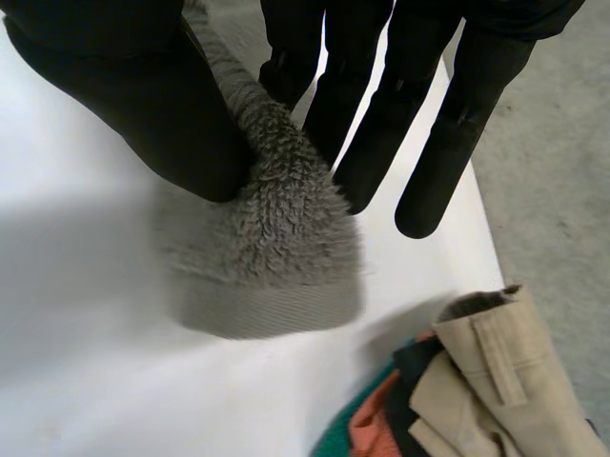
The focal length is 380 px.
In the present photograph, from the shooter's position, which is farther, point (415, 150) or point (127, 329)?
point (415, 150)

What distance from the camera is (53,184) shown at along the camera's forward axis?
23.1cm

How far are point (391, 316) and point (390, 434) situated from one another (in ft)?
0.445

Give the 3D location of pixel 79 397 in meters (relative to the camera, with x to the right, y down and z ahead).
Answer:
(-0.133, 0.103, 0.223)

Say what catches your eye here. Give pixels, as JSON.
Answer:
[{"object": "cloth", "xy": [272, 238]}]

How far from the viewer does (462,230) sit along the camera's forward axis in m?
0.574

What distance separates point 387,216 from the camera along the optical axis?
433 millimetres

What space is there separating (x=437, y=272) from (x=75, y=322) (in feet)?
1.346

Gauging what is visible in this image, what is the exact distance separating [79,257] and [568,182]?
641 mm

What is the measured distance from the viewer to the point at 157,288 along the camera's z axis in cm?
25.6

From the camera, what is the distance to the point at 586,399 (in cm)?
60.4

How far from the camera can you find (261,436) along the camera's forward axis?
282mm

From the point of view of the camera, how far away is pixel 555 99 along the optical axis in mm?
556

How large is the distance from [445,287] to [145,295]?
1.273 feet

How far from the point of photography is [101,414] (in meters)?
0.224

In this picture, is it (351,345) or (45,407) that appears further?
(351,345)

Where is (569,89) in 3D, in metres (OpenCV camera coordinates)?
(0.390, -0.198, 0.542)

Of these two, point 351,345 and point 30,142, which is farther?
point 351,345
